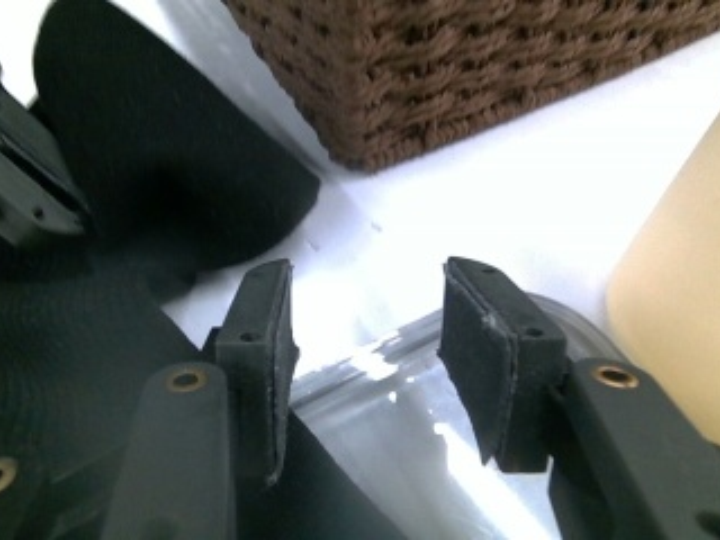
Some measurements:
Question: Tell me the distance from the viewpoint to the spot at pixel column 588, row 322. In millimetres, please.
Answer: ~144 mm.

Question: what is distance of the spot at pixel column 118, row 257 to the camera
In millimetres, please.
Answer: ~142 mm.

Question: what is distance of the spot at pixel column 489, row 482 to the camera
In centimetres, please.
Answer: ~12.2 cm.

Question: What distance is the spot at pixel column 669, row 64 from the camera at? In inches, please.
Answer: ~8.6 in.

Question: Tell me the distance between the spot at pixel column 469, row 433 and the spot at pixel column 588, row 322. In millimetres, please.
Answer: ~48 mm.

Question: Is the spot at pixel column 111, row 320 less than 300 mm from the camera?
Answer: Yes.

